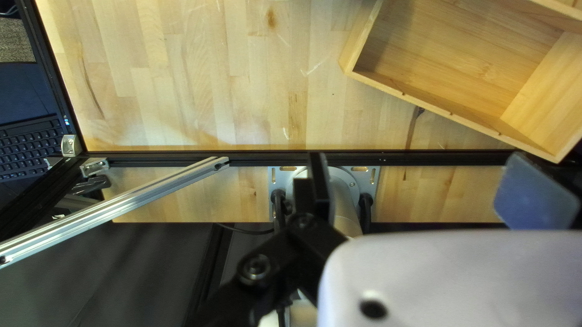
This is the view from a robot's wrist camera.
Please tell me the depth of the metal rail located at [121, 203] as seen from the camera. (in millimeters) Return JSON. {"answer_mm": 412}
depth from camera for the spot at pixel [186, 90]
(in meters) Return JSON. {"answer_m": 0.469}
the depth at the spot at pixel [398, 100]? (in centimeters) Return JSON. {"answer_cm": 47.4}
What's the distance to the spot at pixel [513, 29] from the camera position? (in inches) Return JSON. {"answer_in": 16.5}
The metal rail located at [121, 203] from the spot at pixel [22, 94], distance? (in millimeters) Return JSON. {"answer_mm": 479}
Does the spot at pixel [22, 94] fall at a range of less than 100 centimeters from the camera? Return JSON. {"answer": true}
